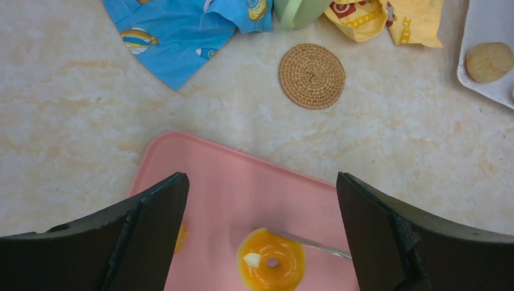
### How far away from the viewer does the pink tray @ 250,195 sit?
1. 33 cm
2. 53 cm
1

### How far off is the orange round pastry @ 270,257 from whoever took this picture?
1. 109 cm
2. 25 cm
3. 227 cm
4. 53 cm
2

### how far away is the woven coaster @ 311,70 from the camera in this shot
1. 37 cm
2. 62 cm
1

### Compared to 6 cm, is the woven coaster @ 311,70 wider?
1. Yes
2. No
1

